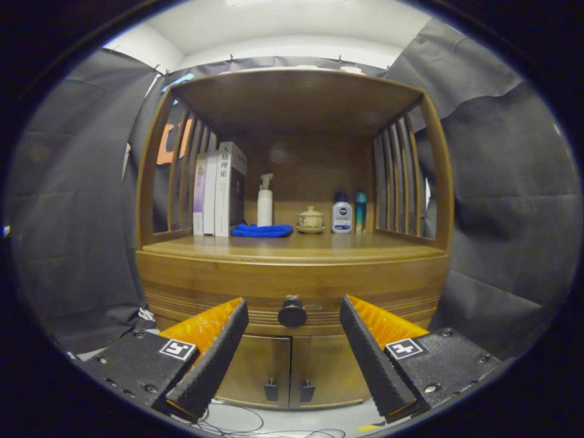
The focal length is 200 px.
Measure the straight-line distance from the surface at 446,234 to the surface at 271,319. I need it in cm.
Roughly 32.6 cm.

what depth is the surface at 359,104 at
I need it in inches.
About 14.7 in.

